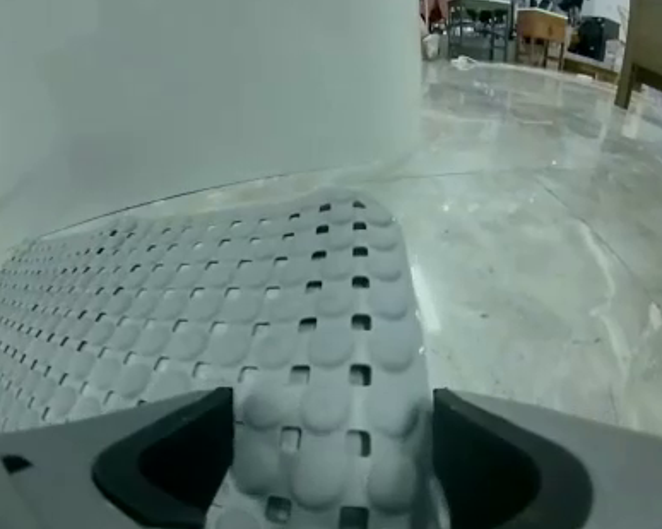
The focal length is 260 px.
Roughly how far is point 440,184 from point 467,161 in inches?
2.68

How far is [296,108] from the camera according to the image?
0.857 feet

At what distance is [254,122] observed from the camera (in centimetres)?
26.9

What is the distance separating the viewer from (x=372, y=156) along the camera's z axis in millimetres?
298

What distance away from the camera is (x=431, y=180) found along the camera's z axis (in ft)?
0.828

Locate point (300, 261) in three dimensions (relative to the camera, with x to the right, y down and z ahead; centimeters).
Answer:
(-2.2, -0.3, 18.4)

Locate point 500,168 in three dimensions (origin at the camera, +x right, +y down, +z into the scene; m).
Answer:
(0.195, -0.111, 0.258)

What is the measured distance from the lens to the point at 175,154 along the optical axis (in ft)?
0.946

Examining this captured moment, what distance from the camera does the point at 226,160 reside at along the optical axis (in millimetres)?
298

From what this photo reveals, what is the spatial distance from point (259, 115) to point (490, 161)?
27.7 cm

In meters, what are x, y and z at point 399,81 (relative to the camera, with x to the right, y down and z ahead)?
(0.077, -0.206, 0.251)

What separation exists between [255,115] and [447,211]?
23.0 centimetres

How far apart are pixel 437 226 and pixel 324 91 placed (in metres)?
0.191

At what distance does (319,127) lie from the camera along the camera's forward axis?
275 millimetres

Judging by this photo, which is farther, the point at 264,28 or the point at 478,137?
the point at 478,137

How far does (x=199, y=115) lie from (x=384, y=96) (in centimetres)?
21.5

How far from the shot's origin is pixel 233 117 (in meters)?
0.264

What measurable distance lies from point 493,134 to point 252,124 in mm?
347

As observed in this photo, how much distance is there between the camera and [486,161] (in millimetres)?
271
